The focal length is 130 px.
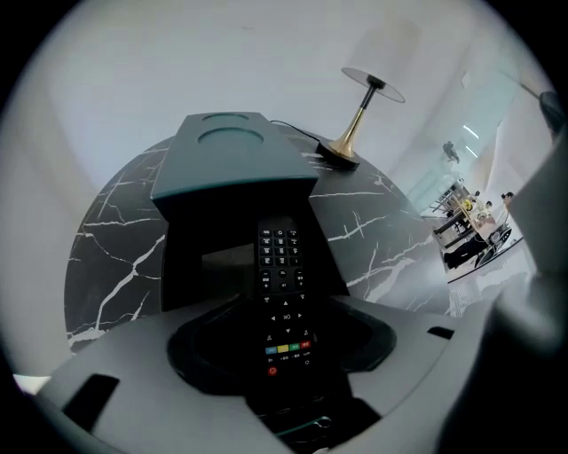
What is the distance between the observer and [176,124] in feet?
0.972

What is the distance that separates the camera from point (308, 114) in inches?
15.03

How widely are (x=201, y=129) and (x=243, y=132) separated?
0.200ft

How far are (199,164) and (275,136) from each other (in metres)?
0.113

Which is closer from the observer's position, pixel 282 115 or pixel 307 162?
pixel 307 162

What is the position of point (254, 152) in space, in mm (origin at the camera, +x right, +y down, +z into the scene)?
(-31, -78, 127)

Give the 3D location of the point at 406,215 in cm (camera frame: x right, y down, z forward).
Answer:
(30.3, -2.9, 26.6)

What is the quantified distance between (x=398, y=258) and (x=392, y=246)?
22mm

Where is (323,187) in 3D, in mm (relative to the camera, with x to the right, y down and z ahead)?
(71, -73, 233)

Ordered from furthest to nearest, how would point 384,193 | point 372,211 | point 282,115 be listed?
point 282,115
point 384,193
point 372,211

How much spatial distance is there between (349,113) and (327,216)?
49.0 cm

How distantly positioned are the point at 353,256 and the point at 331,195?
0.374 ft

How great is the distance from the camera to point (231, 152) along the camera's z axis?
12.0 centimetres

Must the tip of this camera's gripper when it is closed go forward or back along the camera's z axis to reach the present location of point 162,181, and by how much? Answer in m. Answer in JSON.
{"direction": "back", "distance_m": 0.028}

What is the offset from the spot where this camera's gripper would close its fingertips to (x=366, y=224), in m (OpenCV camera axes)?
(0.132, -0.058, 0.096)

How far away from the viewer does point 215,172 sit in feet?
0.325

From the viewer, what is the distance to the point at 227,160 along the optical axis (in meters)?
0.111

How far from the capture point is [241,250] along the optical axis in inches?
5.55

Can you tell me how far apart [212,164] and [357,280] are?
0.199 meters

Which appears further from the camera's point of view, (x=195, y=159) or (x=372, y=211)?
(x=372, y=211)

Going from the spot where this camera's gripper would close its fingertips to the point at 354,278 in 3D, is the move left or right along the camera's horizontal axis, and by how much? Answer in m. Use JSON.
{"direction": "right", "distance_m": 0.078}

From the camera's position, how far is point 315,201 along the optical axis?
206 millimetres

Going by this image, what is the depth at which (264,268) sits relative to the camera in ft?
0.315

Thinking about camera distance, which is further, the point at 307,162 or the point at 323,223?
the point at 323,223

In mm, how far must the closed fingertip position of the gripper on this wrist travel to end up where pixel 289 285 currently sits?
19

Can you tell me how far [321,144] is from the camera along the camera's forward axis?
0.308m

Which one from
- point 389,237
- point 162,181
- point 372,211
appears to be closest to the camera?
point 162,181
